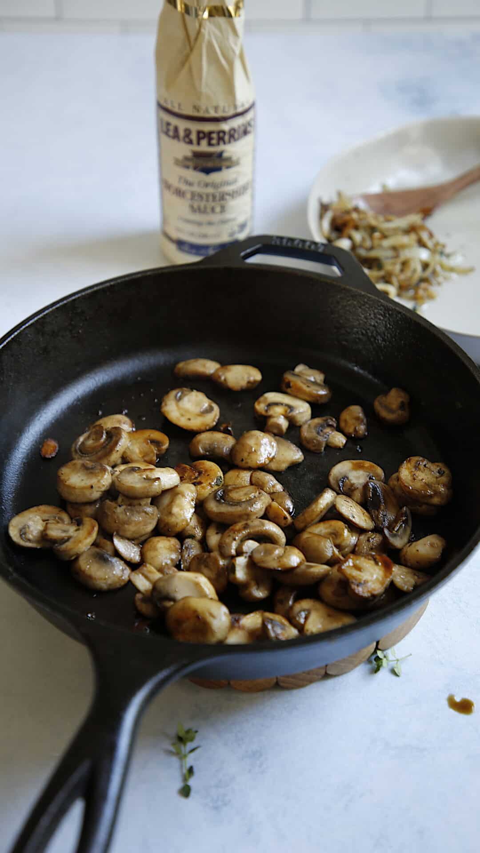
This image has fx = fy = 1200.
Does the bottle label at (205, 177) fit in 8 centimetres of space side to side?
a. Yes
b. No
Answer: a
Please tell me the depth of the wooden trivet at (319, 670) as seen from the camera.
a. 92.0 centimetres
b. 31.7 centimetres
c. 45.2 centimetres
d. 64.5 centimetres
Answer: d
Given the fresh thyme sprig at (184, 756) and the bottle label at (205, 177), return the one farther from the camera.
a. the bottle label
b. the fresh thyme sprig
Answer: a
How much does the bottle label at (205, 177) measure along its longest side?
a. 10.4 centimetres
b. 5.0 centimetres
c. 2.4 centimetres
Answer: a
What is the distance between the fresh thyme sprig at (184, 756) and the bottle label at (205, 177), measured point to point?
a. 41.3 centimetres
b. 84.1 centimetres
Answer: a
